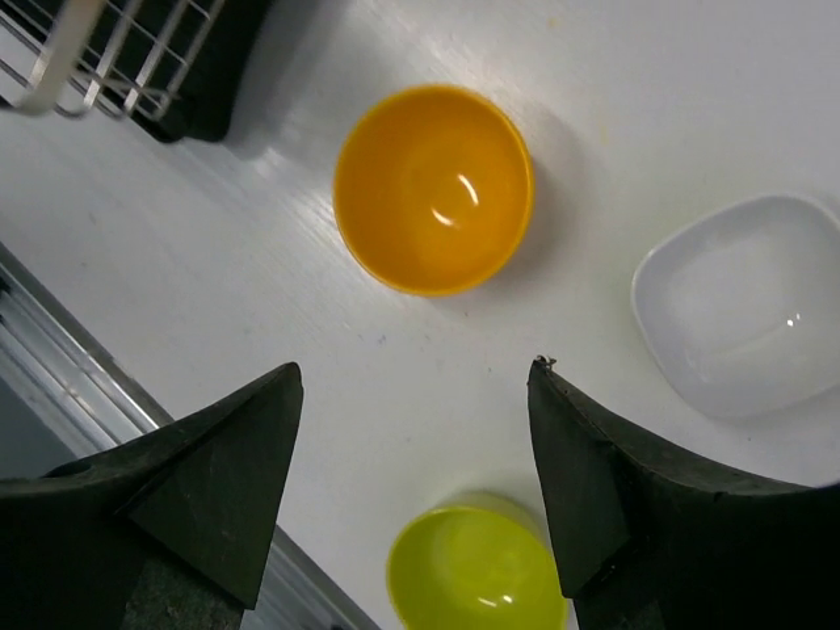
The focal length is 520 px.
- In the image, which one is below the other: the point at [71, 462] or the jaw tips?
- The point at [71, 462] appears below the jaw tips in the image.
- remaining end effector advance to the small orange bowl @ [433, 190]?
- Looks like 17.5 centimeters.
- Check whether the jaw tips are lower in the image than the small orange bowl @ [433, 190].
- Yep.
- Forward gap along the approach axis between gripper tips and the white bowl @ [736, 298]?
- Roughly 11.3 centimeters ahead of the tips.
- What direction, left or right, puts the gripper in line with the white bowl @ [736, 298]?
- Hmm, right.
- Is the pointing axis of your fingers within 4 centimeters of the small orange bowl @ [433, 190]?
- nope
